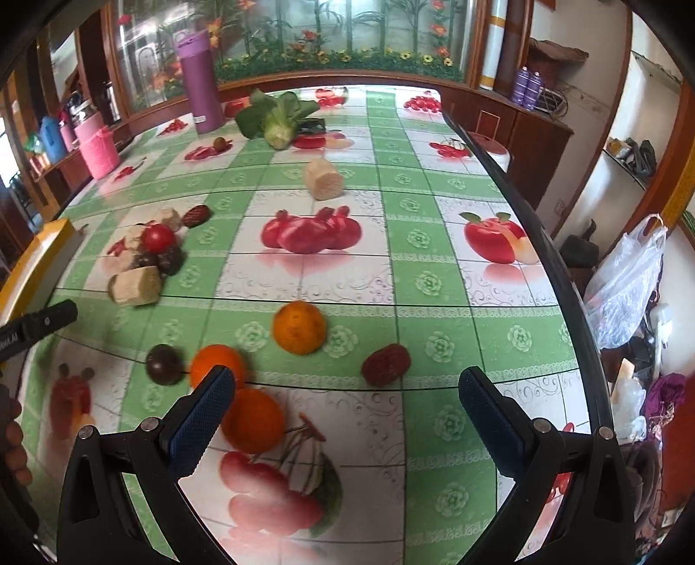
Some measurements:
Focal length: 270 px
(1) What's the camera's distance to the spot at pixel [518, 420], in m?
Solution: 0.063
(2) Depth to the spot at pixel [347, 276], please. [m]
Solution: 0.199
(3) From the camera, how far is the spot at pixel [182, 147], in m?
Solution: 0.373
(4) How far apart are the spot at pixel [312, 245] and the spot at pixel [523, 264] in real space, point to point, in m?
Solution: 0.195
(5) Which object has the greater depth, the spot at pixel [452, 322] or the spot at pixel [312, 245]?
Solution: spot at pixel [312, 245]
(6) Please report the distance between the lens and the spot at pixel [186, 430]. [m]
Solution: 0.064
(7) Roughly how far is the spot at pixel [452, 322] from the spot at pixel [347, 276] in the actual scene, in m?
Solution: 0.084
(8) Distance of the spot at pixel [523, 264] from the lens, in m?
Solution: 0.210
